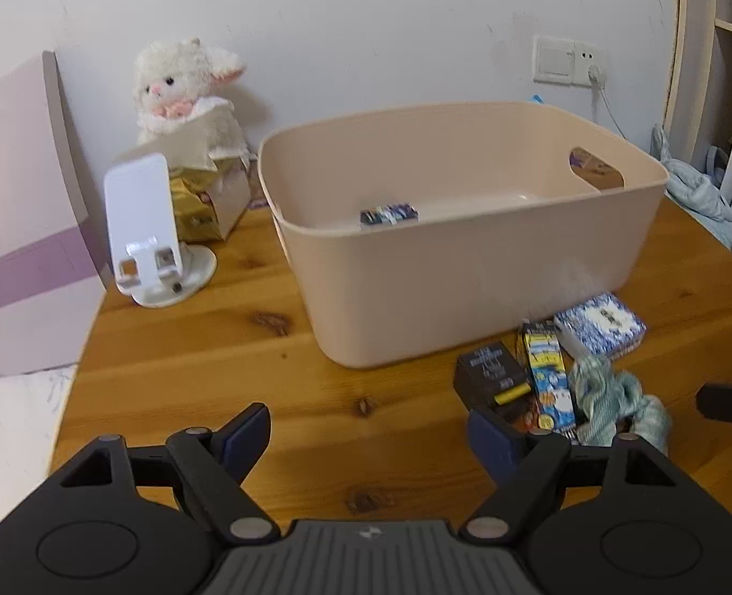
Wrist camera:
Along the viewing direction, how far away is the surface at (x=399, y=439)?
Answer: 23.0 cm.
Need to know the nearer one: the surface at (x=661, y=273) or the surface at (x=643, y=238).
Answer: The surface at (x=643, y=238).
Tell me the distance between the surface at (x=399, y=439) and the surface at (x=661, y=161).
Answer: 85.8 cm.
Could you check if the surface at (x=50, y=470) is closer to the camera than 43 cm? Reply YES or NO.
Answer: YES.
